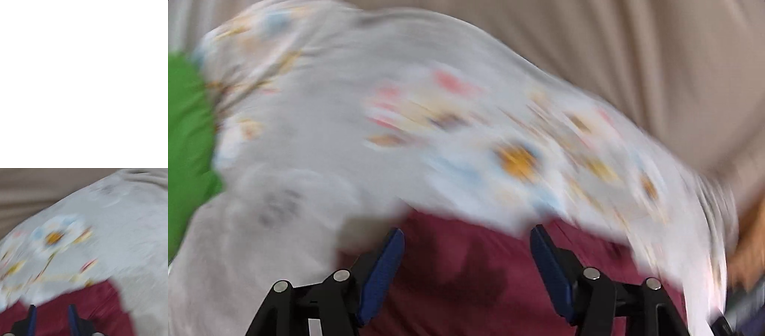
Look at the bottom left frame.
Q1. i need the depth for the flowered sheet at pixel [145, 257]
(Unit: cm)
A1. 28

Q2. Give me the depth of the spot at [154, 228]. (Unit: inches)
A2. 12

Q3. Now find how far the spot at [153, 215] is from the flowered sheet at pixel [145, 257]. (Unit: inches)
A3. 5

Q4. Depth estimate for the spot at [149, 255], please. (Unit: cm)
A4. 28

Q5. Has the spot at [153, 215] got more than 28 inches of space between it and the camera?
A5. no

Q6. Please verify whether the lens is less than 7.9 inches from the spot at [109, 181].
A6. no

